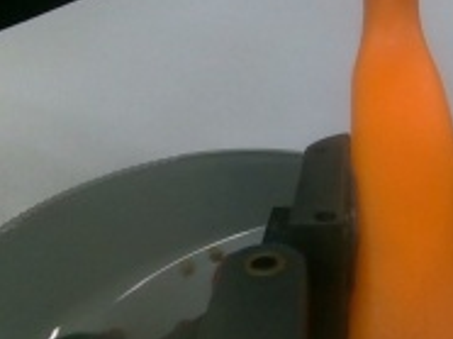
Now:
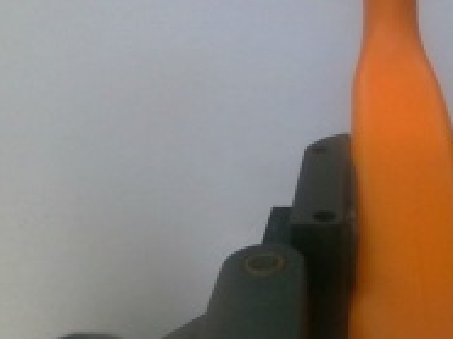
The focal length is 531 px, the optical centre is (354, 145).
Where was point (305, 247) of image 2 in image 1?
on the gripper
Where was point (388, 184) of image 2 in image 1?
moved
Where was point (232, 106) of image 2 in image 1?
out of view
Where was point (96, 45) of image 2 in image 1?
out of view
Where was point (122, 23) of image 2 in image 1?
out of view
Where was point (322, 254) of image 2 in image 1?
on the gripper
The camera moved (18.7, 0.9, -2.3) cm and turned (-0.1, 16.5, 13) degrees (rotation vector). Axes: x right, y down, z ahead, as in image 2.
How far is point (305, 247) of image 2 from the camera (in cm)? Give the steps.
In image 1: it moves with the camera, so can't triangulate
Depth by eye ~ 7.8 cm
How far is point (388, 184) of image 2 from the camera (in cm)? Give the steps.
In image 1: it moved, so can't triangulate
Depth by eye ~ 9.5 cm
